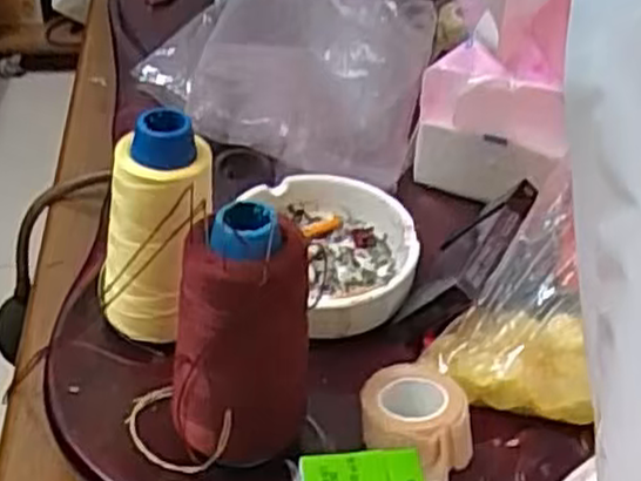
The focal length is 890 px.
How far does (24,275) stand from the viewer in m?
0.61

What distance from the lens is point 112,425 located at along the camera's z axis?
1.288 ft

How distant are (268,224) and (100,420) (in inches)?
5.40

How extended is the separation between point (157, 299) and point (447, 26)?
33.5 centimetres

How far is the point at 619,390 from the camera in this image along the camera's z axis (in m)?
0.20

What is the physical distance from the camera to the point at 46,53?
1.48 metres

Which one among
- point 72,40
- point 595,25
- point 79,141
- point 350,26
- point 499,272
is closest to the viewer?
point 595,25

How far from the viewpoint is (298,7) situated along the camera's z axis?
1.910ft

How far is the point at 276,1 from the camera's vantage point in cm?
58.1

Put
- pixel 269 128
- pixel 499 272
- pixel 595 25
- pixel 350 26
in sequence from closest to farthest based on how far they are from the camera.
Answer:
pixel 595 25 < pixel 499 272 < pixel 269 128 < pixel 350 26

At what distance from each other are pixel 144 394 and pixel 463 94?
0.23 meters

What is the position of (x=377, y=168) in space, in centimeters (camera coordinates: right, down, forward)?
(3.4, -4.4, 53.5)

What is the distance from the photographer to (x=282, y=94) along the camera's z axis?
538 millimetres

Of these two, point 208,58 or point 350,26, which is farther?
point 350,26

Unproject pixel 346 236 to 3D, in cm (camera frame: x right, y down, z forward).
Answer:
(1.4, -0.2, 48.8)

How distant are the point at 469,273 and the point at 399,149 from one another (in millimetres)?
142

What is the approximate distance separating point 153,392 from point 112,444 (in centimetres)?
2.9

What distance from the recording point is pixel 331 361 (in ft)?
1.43

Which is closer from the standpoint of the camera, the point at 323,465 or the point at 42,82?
the point at 323,465

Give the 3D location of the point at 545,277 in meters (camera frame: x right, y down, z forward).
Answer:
(0.099, 0.016, 0.398)

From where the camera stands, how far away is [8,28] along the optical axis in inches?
58.11

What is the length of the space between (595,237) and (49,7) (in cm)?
144.1
